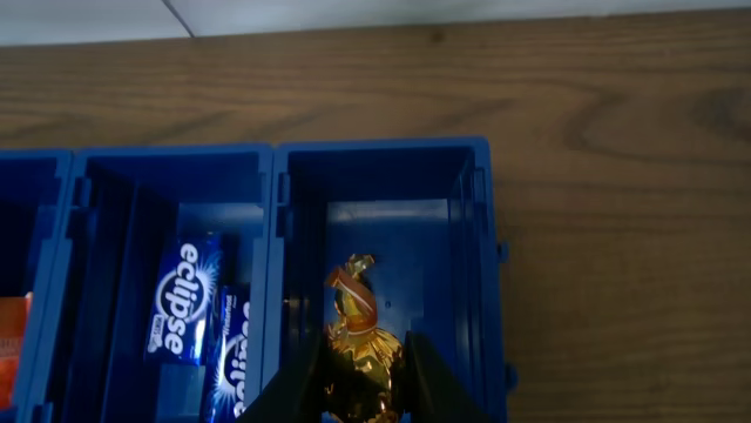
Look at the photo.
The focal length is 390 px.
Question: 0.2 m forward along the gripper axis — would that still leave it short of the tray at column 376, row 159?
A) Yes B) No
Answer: B)

